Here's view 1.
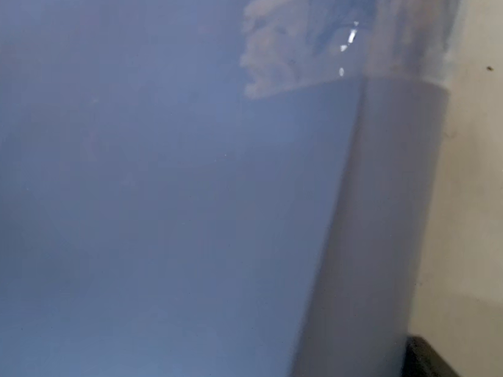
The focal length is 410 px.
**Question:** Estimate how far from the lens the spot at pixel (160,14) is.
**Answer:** 8 cm.

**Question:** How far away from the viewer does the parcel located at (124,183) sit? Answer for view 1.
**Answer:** 7 cm.

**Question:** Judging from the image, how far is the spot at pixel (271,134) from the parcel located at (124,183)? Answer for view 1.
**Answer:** 3 cm.

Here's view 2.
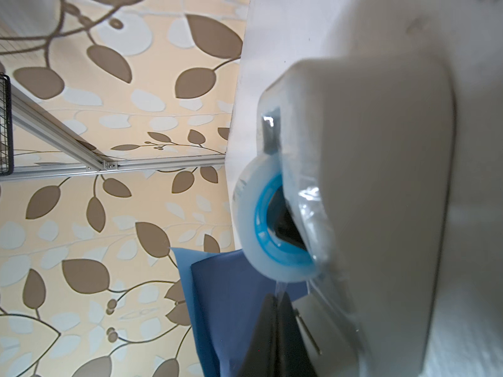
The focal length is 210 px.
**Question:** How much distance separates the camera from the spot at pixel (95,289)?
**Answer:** 75 cm.

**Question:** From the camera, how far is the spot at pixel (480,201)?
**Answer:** 6 cm.

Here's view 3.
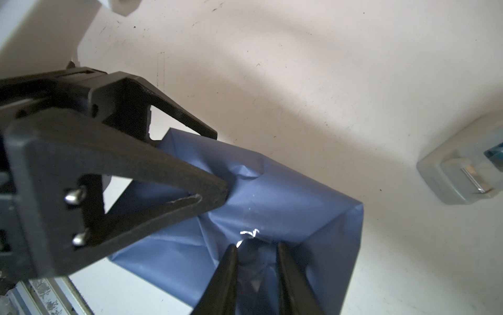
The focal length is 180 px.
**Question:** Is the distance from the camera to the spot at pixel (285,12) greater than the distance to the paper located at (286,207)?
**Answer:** Yes.

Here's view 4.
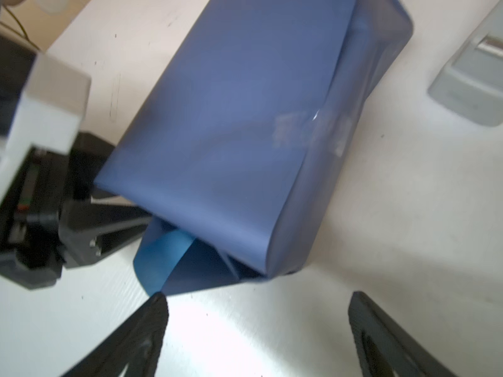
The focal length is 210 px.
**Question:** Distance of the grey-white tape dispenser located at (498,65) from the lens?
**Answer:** 12 cm.

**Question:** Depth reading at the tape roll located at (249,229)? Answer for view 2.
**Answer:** 8 cm.

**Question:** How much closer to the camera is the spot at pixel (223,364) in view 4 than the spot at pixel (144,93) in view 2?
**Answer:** 32 cm.

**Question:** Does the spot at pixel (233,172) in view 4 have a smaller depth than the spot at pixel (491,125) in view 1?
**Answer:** Yes.

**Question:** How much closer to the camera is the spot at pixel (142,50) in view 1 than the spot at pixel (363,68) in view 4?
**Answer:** 3 cm.

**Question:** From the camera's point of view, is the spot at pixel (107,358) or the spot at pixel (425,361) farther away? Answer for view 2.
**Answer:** The spot at pixel (107,358).

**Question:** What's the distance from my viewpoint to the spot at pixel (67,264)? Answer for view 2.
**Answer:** 76 cm.

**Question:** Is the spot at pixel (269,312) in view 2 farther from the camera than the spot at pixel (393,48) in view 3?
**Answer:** No.

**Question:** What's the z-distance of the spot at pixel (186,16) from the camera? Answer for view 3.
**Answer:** 31 cm.

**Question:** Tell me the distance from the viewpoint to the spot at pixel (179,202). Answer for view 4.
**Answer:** 11 cm.

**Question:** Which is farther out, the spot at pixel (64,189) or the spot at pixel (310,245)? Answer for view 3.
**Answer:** The spot at pixel (310,245).

